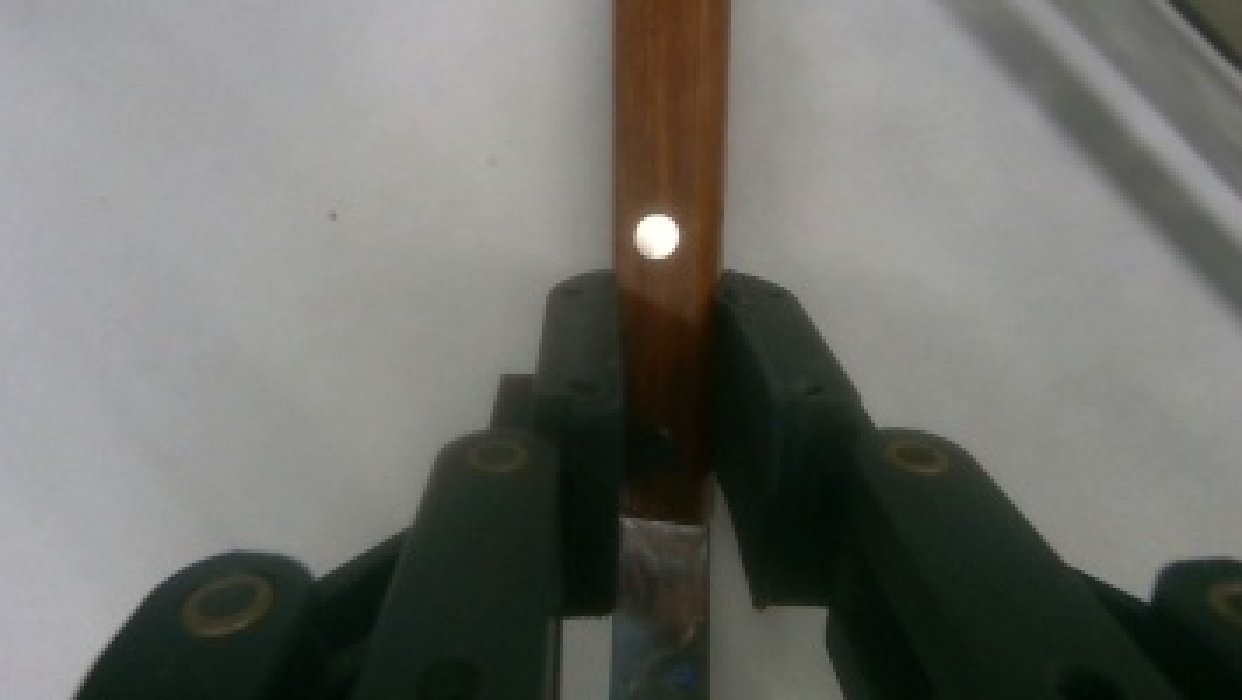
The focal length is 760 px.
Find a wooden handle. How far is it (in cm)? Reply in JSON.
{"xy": [687, 26], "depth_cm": 8.0}
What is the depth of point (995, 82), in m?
0.114
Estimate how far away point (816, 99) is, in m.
0.117
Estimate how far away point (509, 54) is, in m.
0.121
